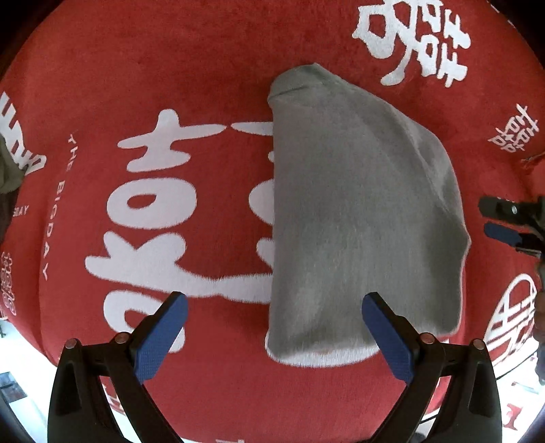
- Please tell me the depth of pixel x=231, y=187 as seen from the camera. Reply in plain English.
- From where the picture was taken, pixel x=231, y=187 is about 216 mm away.
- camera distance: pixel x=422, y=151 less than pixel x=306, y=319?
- Nope
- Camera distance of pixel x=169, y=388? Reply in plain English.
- In camera coordinates, pixel x=169, y=388 has a depth of 165 mm.
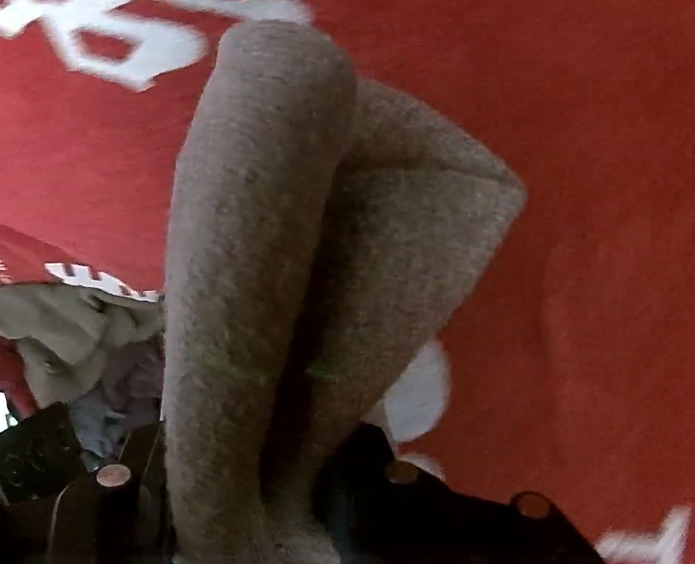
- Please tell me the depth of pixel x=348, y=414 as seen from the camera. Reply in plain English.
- From where the picture was taken, pixel x=348, y=414 is about 92 mm away.
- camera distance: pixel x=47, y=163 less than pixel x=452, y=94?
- Nope
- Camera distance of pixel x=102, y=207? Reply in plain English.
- In camera coordinates, pixel x=102, y=207 has a depth of 395 mm.
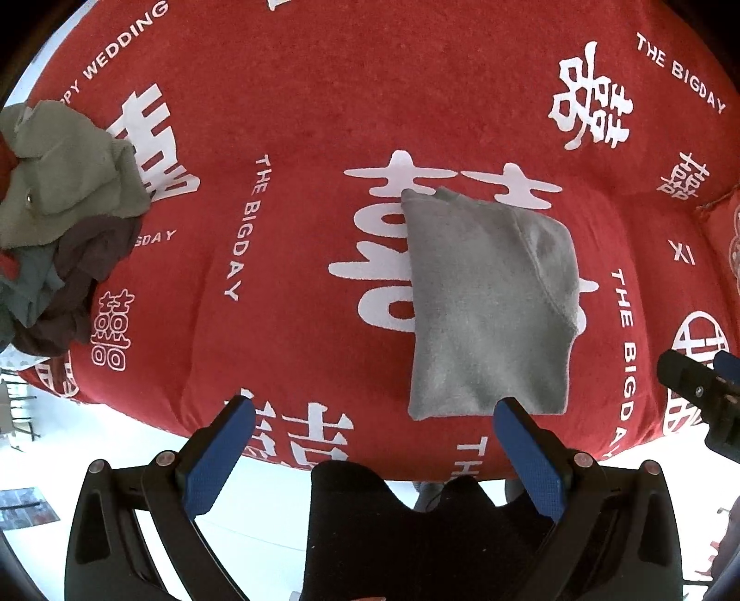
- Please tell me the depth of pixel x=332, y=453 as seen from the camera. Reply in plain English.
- From where the picture was taken, pixel x=332, y=453 is about 355 mm away.
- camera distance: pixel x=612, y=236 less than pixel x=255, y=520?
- Yep
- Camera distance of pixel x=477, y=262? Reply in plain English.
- In camera coordinates, pixel x=477, y=262 has a depth of 310 mm.
